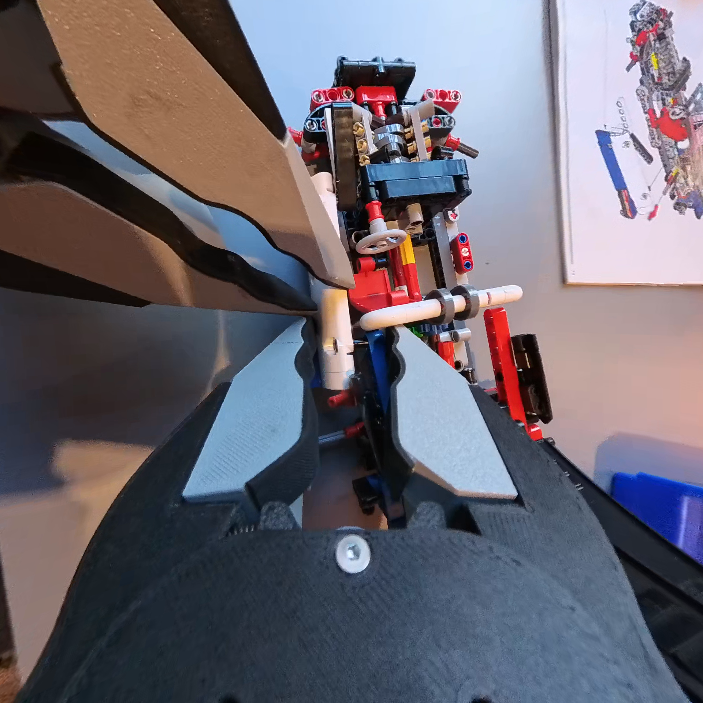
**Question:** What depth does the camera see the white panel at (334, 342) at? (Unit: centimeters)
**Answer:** I'd estimate 13.1 cm.

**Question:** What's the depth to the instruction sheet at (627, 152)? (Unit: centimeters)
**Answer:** 22.7 cm or so.

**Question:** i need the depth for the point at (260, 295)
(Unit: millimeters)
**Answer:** The depth is 108 mm.

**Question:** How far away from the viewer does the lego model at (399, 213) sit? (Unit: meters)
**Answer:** 0.148 m, roughly.

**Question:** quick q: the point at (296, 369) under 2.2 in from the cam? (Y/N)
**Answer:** N

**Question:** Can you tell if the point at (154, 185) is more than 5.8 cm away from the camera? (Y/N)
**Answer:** Y

